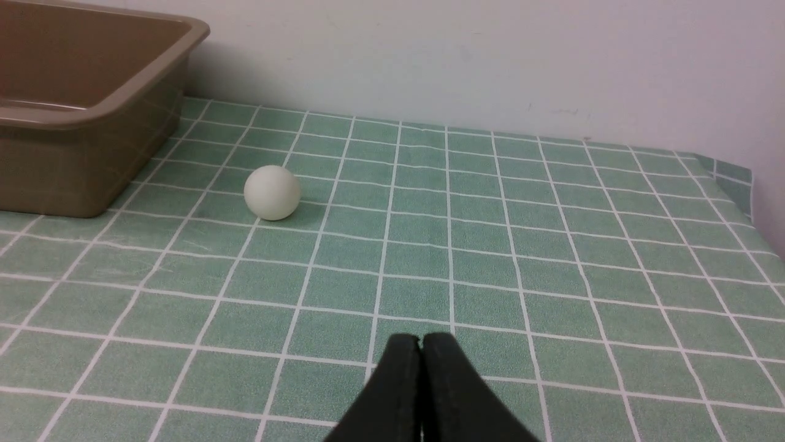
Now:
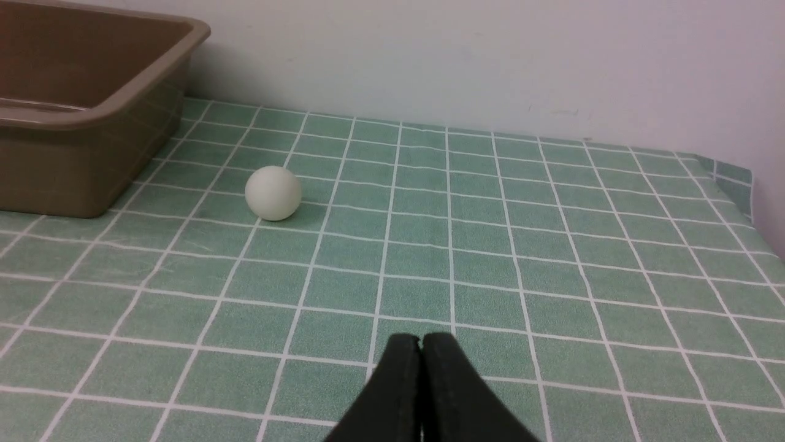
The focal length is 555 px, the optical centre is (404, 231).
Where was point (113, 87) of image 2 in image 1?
[112, 86]
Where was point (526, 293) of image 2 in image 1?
[526, 293]
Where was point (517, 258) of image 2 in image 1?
[517, 257]
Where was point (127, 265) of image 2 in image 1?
[126, 265]
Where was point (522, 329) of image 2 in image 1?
[522, 329]
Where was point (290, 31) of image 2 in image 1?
[289, 30]
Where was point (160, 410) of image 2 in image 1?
[159, 410]
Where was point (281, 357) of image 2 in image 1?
[279, 357]
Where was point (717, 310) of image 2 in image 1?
[717, 309]
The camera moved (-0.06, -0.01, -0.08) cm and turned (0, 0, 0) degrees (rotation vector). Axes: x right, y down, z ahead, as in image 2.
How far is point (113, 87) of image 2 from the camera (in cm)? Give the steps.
Match in image 1: (112, 86)
Lens distortion: small
Without the rotation = (112, 86) rotated by (0, 0, 0) degrees = (112, 86)
Parallax in x = 112 - 113 = -1 px, too small to triangulate
Estimated depth ≈ 51.6 cm
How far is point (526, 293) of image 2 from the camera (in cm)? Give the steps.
Match in image 1: (526, 293)
Lens distortion: small
Without the rotation = (526, 293) rotated by (0, 0, 0) degrees = (526, 293)
Parallax in x = 526 - 526 = 0 px, too small to triangulate
Estimated depth ≈ 38.1 cm
